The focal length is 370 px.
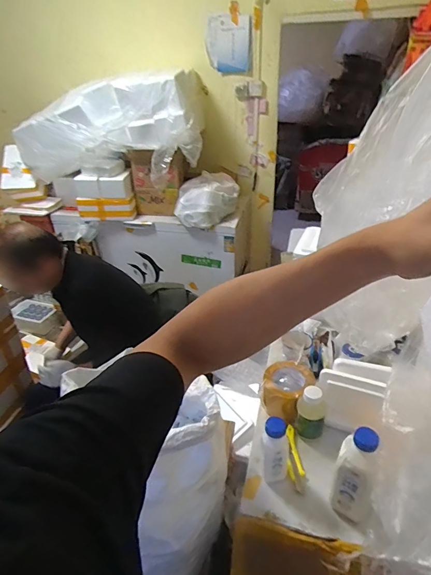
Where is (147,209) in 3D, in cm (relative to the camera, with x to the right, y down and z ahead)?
(-41.2, -47.9, 224.4)

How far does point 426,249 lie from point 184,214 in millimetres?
1966

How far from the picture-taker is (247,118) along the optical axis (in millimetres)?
2444

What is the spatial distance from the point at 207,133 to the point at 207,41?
555mm

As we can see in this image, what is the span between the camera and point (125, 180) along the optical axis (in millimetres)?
2210

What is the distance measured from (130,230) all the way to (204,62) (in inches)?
44.89

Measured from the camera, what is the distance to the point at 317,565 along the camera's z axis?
2.112 feet

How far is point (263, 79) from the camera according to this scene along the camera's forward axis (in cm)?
222.6

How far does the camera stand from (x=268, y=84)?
2.229 meters

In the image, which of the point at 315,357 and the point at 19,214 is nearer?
the point at 315,357

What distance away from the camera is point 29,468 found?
213mm

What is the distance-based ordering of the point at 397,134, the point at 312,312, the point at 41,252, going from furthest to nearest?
the point at 41,252 → the point at 397,134 → the point at 312,312

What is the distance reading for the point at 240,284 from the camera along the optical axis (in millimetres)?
365

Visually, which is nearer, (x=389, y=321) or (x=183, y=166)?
(x=389, y=321)

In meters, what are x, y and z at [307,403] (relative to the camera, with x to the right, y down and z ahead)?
(0.202, 0.254, 0.803)

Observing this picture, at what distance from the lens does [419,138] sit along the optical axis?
1.386 ft

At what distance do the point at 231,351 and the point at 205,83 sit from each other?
2347mm

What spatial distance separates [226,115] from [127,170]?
0.790 meters

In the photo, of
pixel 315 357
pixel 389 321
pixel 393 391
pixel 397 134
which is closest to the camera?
pixel 397 134

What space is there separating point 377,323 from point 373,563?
40.1 centimetres

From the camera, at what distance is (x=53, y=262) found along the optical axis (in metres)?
1.591

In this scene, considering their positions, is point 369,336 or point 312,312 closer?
point 312,312

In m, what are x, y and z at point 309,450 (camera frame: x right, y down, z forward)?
(0.208, 0.360, 0.814)
